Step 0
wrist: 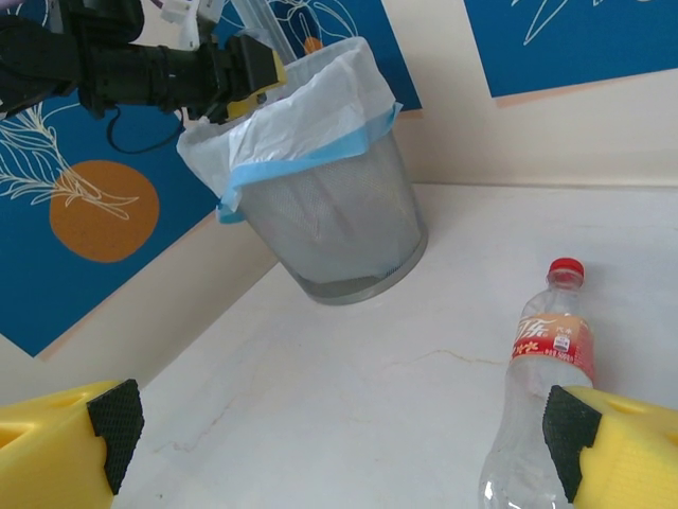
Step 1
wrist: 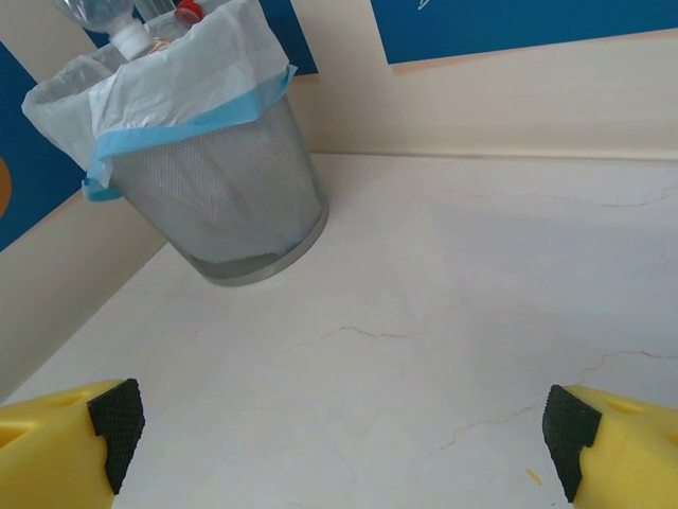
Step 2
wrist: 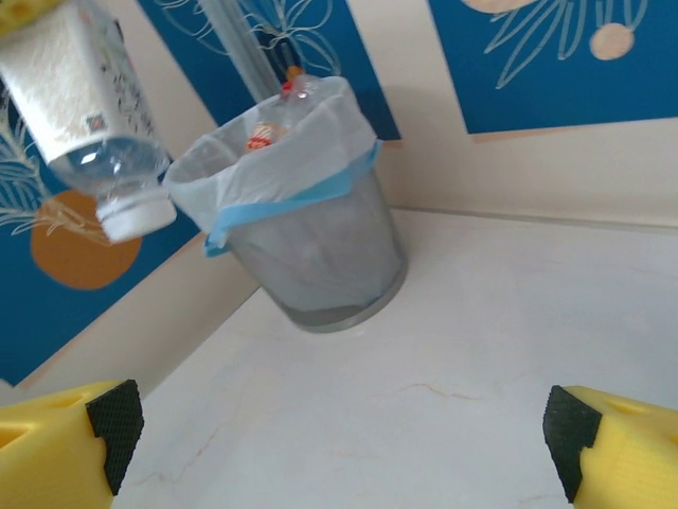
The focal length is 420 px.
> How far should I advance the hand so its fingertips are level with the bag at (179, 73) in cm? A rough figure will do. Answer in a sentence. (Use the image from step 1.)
Counting only the direction the gripper points, the bag at (179, 73) is ahead of the jaw tips by 31 centimeters.
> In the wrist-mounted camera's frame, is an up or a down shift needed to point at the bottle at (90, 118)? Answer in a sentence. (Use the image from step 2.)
Judging by the wrist camera, the tool tip reaches alignment with the bottle at (90, 118) by moving up.
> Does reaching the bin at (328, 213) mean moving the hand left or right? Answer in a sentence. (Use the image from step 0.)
For alignment with the bin at (328, 213), the direction of travel is left.
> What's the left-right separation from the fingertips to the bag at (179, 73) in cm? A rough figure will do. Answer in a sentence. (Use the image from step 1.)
Lining my fingers up with the bag at (179, 73) takes a sideways move of 14 centimeters to the left.
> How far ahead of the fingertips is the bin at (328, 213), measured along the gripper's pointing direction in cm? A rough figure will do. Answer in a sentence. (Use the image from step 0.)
The fingertips would draw even with the bin at (328, 213) after a forward move of 39 centimeters.
